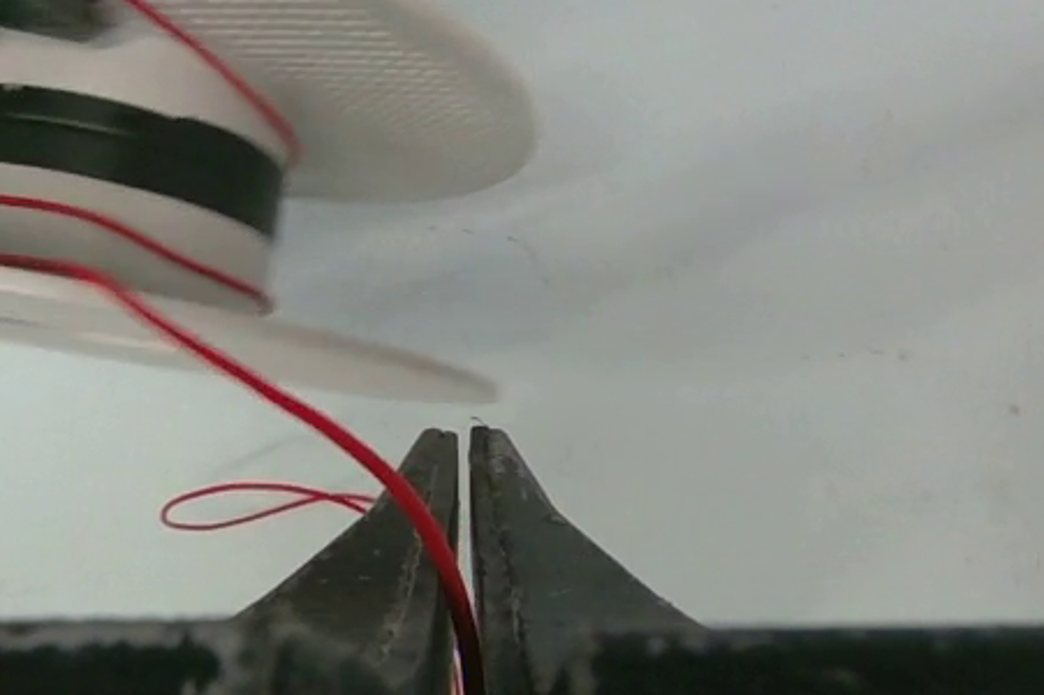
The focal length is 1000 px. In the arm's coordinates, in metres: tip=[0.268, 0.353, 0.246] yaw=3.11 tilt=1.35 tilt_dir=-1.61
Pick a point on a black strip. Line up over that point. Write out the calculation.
Black strip: at (26, 126)
Where the gripper would land: (450, 666)
Offset right in the image ~ -0.087 m
Offset up in the image ~ 0.074 m
Image right, in the arm's axes = (cos(yaw), sin(yaw)) = (cos(3.11), sin(3.11)) = (-1.000, 0.032)
Image up, in the arm's axes = (-sin(yaw), cos(yaw)) = (-0.032, -1.000)
Move = offset right * image right + offset up * image up = -0.087 * (-1.000, 0.032) + 0.074 * (-0.032, -1.000) = (0.085, -0.077) m
Goal = tip + move = (0.268, 0.353) + (0.085, -0.077) = (0.353, 0.276) m
Length of the move = sqrt(0.085**2 + (-0.077)**2) = 0.115 m
Already lined up (within 0.02 m)? 0.115 >= 0.02, so no
